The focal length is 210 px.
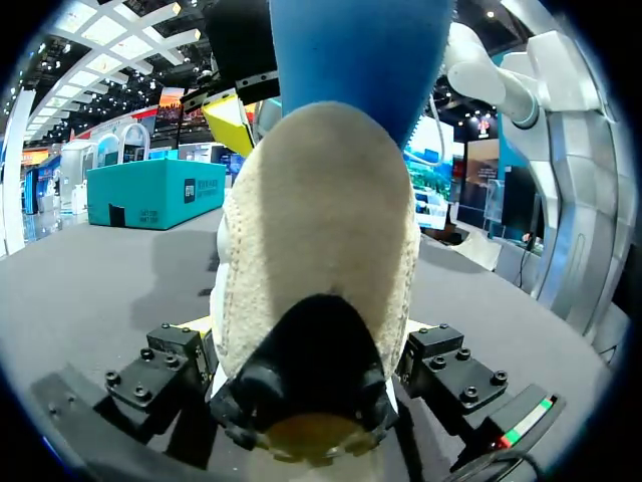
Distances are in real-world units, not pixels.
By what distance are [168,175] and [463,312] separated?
496 millimetres

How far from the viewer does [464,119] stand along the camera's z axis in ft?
12.346

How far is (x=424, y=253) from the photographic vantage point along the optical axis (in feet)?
1.172

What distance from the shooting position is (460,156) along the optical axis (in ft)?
13.210

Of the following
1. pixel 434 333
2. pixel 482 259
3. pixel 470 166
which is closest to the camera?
pixel 434 333

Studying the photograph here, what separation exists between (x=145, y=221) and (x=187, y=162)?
15.6 cm

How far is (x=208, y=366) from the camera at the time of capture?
0.233 feet

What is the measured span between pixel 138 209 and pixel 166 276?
258mm

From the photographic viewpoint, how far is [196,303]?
0.154 metres

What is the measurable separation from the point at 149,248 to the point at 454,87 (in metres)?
0.661

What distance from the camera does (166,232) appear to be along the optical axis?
32.9 cm

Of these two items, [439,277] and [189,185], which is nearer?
[439,277]

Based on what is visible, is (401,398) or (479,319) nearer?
(401,398)

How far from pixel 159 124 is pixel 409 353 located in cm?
672.7

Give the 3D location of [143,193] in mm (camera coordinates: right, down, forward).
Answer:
(-336, -93, 311)

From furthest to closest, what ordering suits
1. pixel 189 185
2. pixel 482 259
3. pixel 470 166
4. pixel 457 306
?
pixel 470 166 → pixel 482 259 → pixel 189 185 → pixel 457 306

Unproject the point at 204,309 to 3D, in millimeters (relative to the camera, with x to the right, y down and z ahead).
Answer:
(-89, 56, 149)

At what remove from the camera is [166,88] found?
3.681 m

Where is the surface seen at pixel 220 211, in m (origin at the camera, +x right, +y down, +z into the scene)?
(-0.272, -0.084, 0.566)

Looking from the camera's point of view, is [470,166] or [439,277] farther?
[470,166]

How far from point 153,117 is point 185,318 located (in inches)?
266.50

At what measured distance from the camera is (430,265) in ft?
0.965

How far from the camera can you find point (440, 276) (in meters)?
0.254
